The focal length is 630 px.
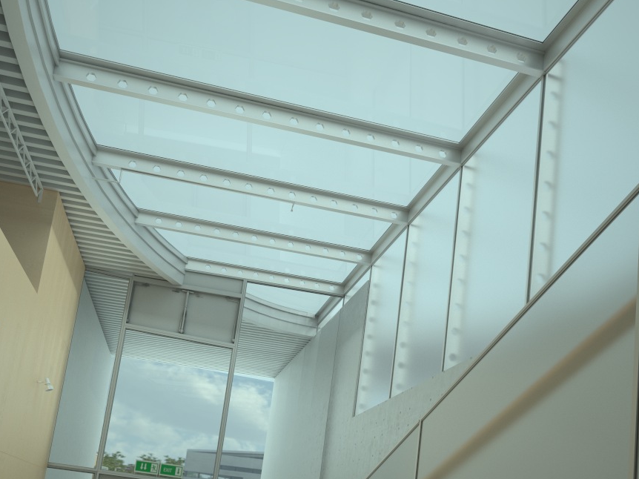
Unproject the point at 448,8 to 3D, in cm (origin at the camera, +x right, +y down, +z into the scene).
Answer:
(113, -191, 628)

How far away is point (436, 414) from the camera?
9.64ft

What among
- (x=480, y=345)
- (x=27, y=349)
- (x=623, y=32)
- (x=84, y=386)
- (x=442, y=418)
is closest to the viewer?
(x=442, y=418)

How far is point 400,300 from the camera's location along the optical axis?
9.09 meters

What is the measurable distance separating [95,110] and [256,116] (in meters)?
1.96

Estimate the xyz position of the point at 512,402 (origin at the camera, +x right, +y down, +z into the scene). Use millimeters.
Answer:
(729, 592, 2292)

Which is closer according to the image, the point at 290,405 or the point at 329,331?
the point at 290,405

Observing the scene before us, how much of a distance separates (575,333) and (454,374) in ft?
15.3

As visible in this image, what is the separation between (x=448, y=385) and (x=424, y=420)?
369 cm

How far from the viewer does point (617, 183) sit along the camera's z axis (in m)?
4.83

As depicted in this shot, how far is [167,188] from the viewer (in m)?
9.75

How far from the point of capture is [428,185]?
900 cm

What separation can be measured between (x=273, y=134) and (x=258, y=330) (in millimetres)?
4707

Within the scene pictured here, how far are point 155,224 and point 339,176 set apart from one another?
326 centimetres

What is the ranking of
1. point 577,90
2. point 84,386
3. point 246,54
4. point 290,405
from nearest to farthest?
point 577,90, point 246,54, point 84,386, point 290,405

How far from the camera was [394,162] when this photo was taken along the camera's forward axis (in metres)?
8.59

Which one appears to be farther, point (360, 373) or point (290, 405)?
point (290, 405)

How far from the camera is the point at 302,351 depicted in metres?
12.0

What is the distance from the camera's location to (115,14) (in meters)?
6.72

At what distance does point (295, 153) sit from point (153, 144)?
177 cm

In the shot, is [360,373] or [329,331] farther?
[329,331]

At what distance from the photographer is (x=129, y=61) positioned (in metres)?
7.30

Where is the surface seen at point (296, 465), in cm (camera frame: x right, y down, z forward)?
(-45, 404, 1107)
